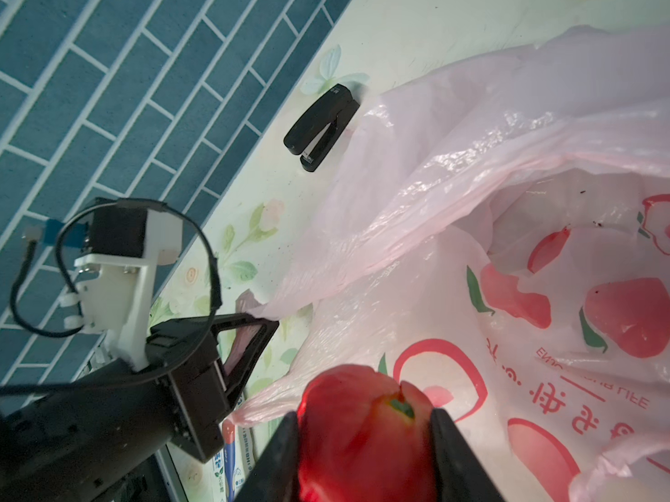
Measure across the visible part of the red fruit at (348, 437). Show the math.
Physical size ≈ 3.5 cm
Opposite edges: (299, 437), (430, 437)
Size in the image = 430 - 299 = 131 px
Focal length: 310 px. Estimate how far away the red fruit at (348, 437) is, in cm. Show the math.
Depth = focal length · physical size / size in the image = 310 · 3.5 / 131 = 8.3 cm
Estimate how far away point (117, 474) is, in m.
0.155
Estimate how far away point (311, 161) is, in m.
0.394
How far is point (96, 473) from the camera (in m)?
0.147
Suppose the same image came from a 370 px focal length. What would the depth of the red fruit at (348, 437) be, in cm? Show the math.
Depth = focal length · physical size / size in the image = 370 · 3.5 / 131 = 9.9 cm
